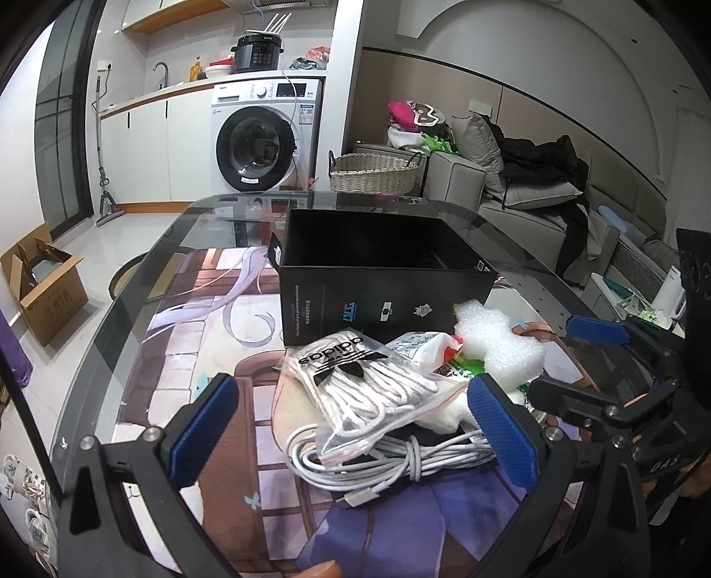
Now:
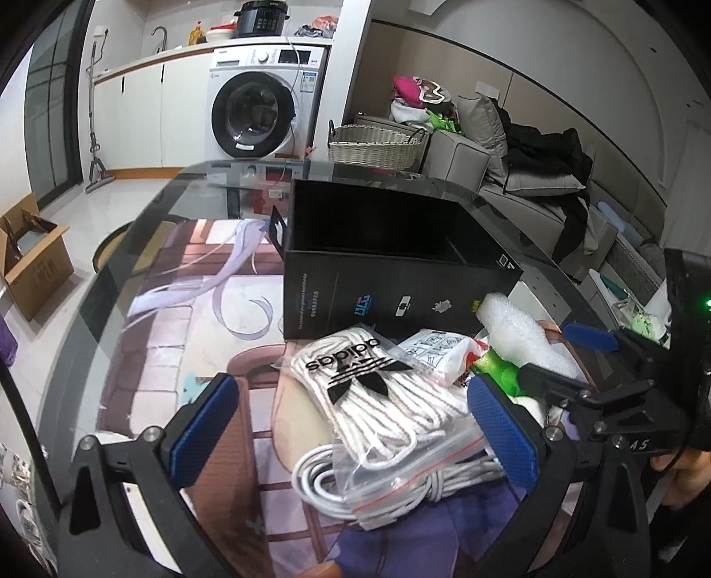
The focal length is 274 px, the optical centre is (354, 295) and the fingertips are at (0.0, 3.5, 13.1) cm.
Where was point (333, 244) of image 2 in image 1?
[324, 260]
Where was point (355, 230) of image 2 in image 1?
[344, 248]
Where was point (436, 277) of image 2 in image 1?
[413, 283]
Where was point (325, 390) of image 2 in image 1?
[312, 377]
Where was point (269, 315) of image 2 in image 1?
[272, 327]
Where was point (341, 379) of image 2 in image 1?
[326, 368]
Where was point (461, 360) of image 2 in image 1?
[435, 352]
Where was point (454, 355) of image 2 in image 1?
[429, 347]
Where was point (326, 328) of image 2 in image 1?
[320, 333]
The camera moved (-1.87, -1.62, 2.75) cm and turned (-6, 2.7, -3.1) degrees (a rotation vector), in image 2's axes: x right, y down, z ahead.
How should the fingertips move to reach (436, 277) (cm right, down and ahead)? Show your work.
Same point in image 1: (413, 283)
Lens distortion: small
Without the rotation = (413, 283) rotated by (6, -2.7, 3.1) degrees = (401, 257)
Parallax in x = 401 - 436 = -35 px
Pixels from centre = 401 - 354 = 47 px
Depth = (focal length * move right - pixels from centre * move ahead) / parallax = (274 * (-1.87) - 47 * 2.75) / (-35) = (-512.38 - 129.25) / (-35) = -641.63 / (-35) = 18.3 cm
Right of the camera: about 5.7 cm
Down from the camera: about -1.3 cm
From the fingertips = (right, down, depth) - fingertips = (5.7, -1.3, 18.3) - (0.0, 3.5, 13.1) = (5.7, -4.8, 5.2) cm
Between the fingers? no
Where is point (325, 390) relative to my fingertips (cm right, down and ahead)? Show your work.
Same point in image 1: (312, 377)
Lens distortion: small
Without the rotation = (312, 377) rotated by (6, -2.7, 3.1) degrees = (296, 344)
Parallax in y = 344 - 390 = -46 px
Pixels from centre = 344 - 295 = 49 px
Depth = (focal length * move down - pixels from centre * move ahead) / parallax = (274 * (-1.62) - 49 * 2.75) / (-46) = (-443.88 - 134.75) / (-46) = -578.63 / (-46) = 12.6 cm
Right of the camera = (x - centre x) * depth / focal length = (325 - 354) * 12.6 / 274 = -1.3 cm
Down from the camera = (y - centre y) * depth / focal length = (390 - 295) * 12.6 / 274 = 4.4 cm
From the fingertips = (right, down, depth) - fingertips = (-1.3, 4.4, 12.6) - (0.0, 3.5, 13.1) = (-1.3, 0.9, -0.5) cm
Between the fingers? yes
